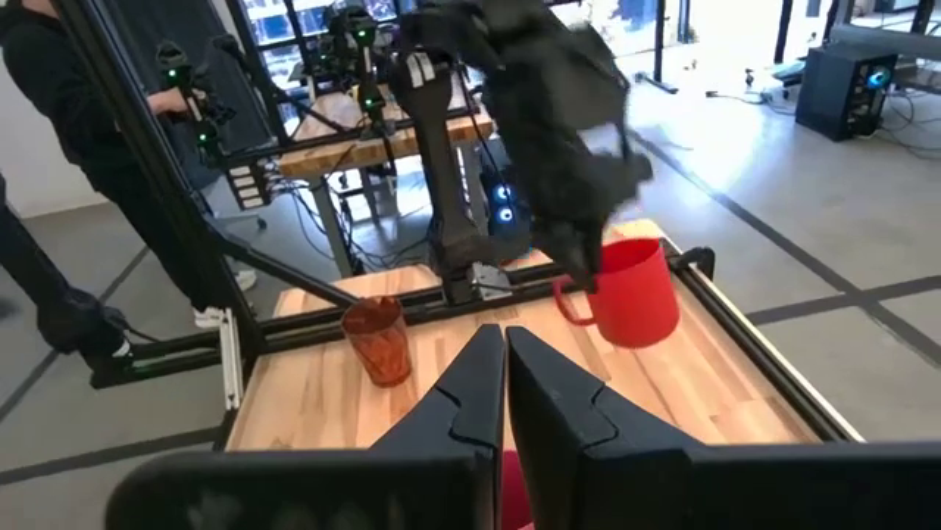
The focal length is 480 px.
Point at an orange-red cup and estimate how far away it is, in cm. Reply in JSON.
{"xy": [374, 323], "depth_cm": 71.5}
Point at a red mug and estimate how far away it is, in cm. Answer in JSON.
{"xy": [632, 302], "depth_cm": 46.4}
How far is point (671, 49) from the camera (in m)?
4.77
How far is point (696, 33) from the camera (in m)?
4.73
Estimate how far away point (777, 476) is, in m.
0.04
